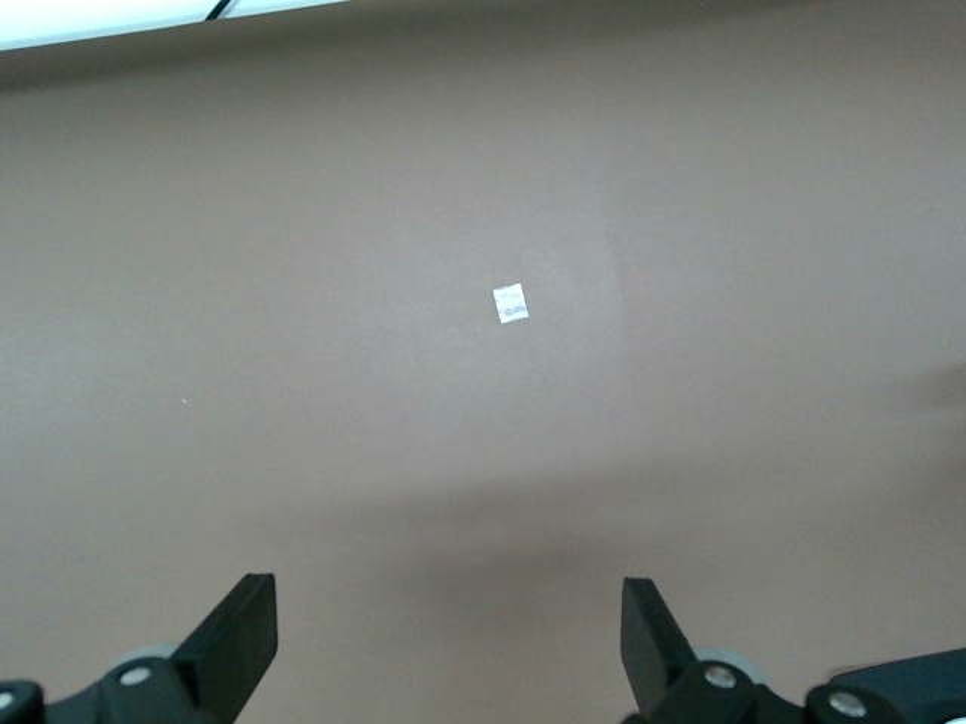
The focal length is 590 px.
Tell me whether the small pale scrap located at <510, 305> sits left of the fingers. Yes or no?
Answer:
No
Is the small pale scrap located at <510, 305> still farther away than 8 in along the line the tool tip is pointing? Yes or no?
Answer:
Yes
